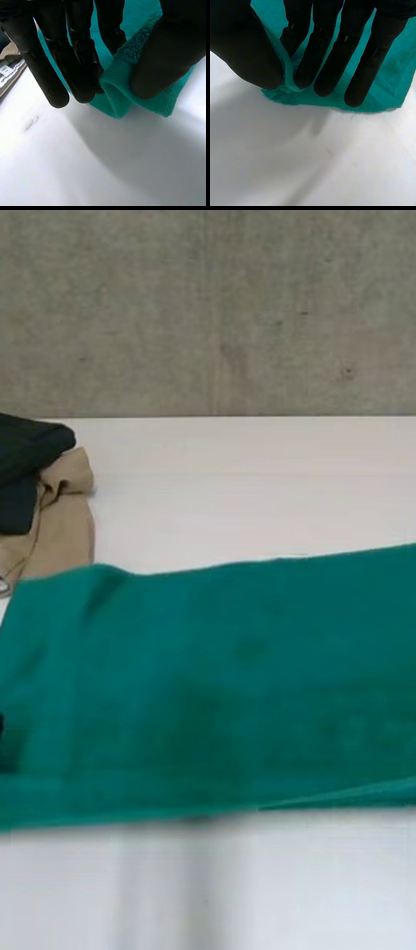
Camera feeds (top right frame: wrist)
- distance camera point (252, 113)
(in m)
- 0.162 metres from the camera.
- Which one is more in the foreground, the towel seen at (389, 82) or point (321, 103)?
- Point (321, 103) sits closer.
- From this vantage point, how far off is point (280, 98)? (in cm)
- Close to 18.0 centimetres.
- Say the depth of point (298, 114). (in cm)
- Approximately 18.5 centimetres.
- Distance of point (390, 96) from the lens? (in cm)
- Around 26.5 centimetres.
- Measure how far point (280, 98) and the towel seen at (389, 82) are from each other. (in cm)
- Roughly 18.2 centimetres in a straight line.
